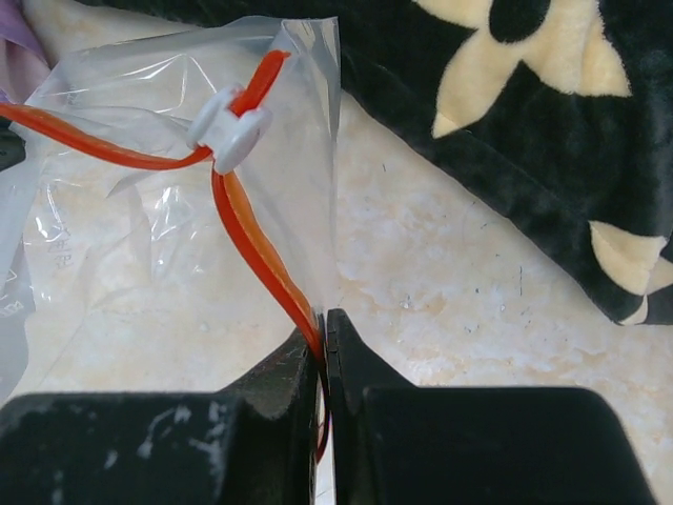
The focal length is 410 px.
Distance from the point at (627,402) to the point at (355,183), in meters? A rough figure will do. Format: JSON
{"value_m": 0.30}

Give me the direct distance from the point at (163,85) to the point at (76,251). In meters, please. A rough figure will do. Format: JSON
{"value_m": 0.16}

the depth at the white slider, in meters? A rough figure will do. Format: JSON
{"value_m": 0.10}

